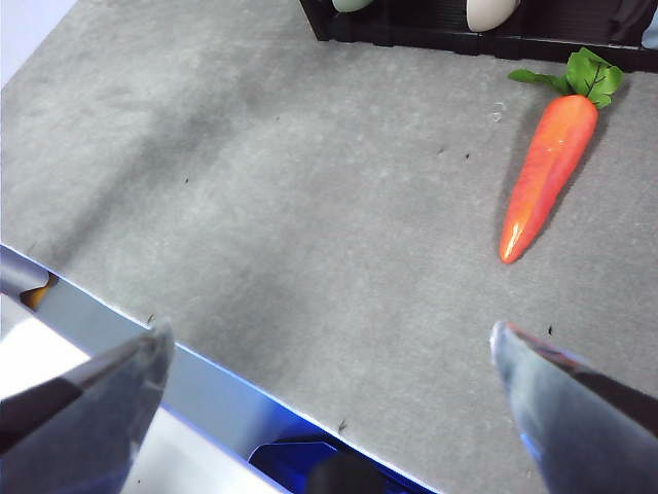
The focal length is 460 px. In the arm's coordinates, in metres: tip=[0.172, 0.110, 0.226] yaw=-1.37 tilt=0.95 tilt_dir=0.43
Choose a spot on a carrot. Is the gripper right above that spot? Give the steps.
Carrot: at (545, 176)
Going straight down, the gripper lands at: (429, 445)
Offset right in the picture: about 0.106 m
Offset up in the picture: about 0.174 m
Picture right, in the arm's axes = (cos(yaw), sin(yaw)) = (cos(-1.37), sin(-1.37)) = (0.199, -0.980)
Picture up, in the arm's axes = (-sin(yaw), cos(yaw)) = (0.980, 0.199)
Move = offset right * picture right + offset up * picture up = 0.106 * (0.199, -0.980) + 0.174 * (0.980, 0.199) = (0.192, -0.069) m
New position = tip + move = (0.172, 0.110) + (0.192, -0.069) = (0.364, 0.041) m
Distance to move = sqrt(0.192^2 + (-0.069)^2) = 0.204 m
Lined up (within 0.02 m)? 0.204 >= 0.02, so no
